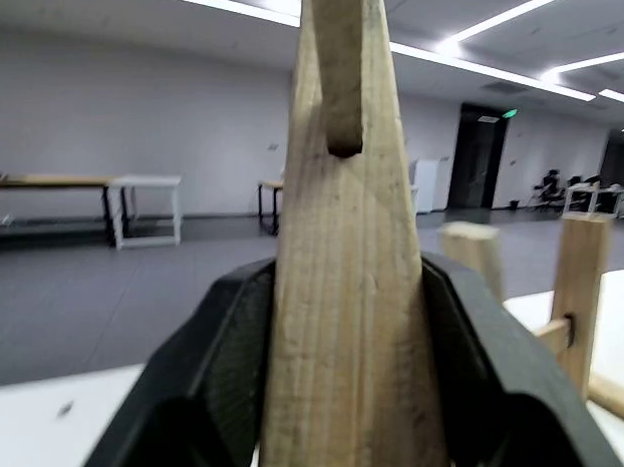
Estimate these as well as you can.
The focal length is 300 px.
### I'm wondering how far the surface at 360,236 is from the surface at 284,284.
2.5 cm

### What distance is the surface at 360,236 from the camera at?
8.5 cm

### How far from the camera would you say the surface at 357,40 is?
7.3 cm

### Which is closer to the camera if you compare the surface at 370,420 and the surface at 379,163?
the surface at 370,420

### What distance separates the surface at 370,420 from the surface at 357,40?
8.7 cm

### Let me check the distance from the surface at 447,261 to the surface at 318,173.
4.6 cm

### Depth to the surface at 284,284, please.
8.1 cm

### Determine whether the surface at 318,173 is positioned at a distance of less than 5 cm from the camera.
no

